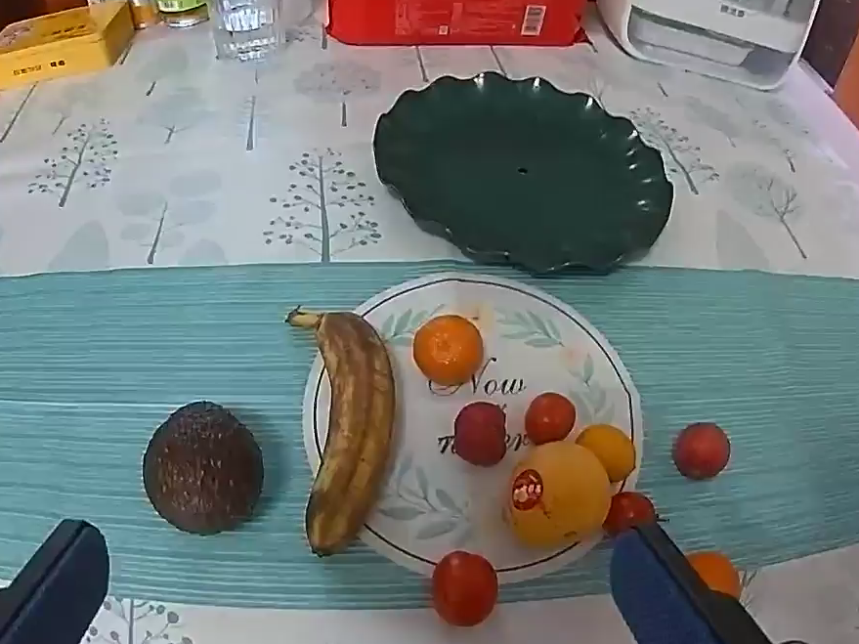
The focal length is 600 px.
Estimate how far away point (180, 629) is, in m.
0.28
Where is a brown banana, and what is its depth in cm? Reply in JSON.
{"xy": [353, 468], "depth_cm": 29.5}
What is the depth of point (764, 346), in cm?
36.6
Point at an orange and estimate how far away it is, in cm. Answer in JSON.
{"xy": [445, 349], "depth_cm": 33.4}
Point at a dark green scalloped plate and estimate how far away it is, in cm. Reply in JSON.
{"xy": [521, 172], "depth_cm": 45.7}
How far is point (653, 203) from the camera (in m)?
0.42
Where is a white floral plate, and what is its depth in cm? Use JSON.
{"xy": [440, 503], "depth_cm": 31.5}
